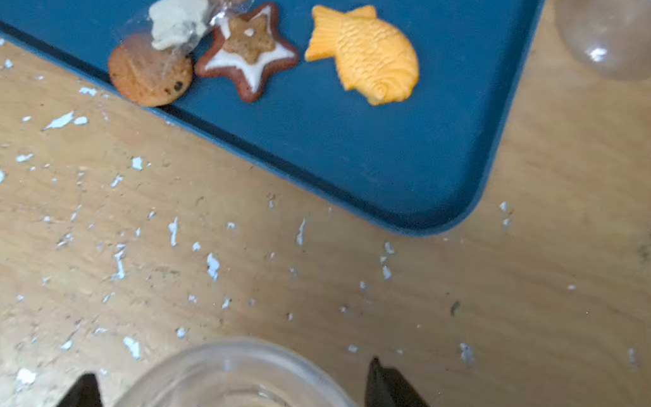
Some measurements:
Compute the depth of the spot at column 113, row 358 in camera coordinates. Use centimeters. 18.6 cm.
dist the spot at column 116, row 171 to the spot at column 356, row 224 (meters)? 0.121 m.
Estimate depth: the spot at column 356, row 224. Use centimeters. 21.7 cm.
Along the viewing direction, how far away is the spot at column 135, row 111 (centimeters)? 20.1 cm.
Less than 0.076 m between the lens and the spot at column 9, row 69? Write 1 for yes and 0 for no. 0
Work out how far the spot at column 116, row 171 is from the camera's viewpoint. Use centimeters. 19.5 cm.
